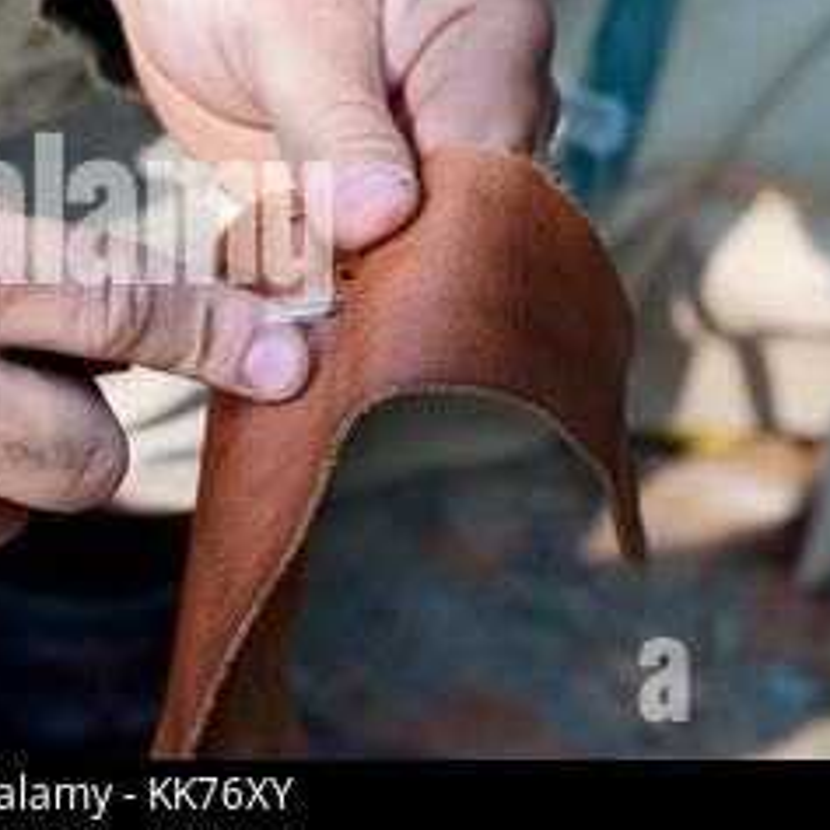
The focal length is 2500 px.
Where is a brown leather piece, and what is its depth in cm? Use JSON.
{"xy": [386, 341], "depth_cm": 57.9}
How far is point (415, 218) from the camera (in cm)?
60.6
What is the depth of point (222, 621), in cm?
58.8
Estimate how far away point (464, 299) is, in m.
0.584
